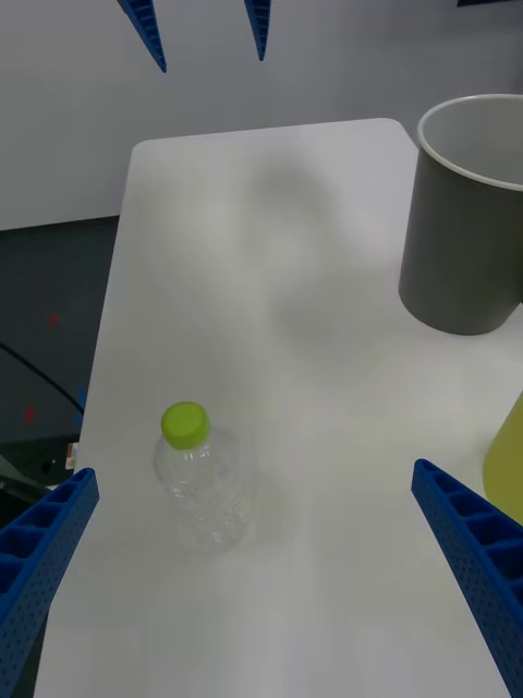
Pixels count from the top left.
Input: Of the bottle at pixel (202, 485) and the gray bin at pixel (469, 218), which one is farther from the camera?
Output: the gray bin
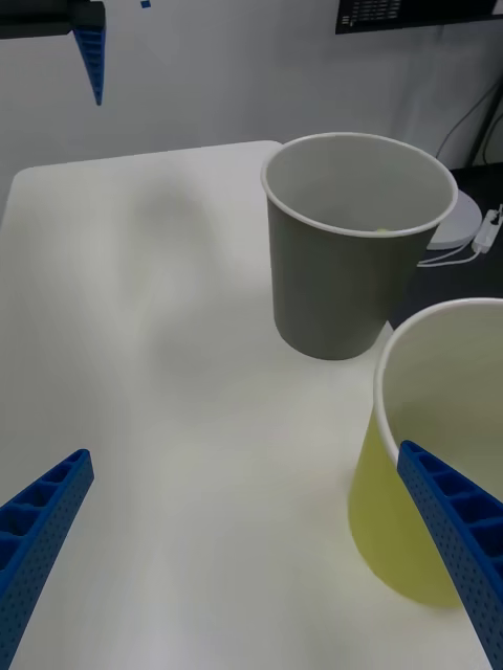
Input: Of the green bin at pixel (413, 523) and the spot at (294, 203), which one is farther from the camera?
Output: the spot at (294, 203)
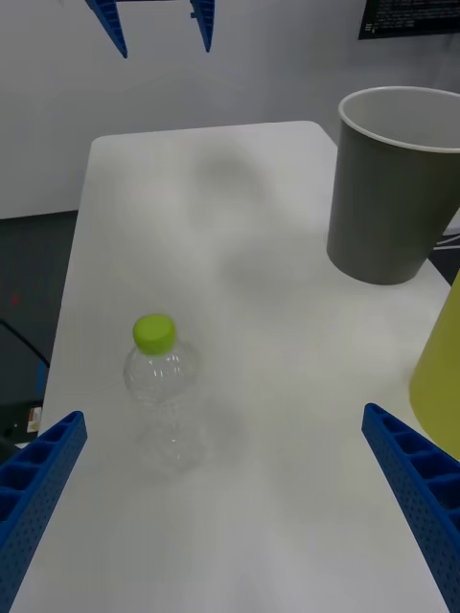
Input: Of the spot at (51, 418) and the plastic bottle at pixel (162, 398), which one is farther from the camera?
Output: the spot at (51, 418)
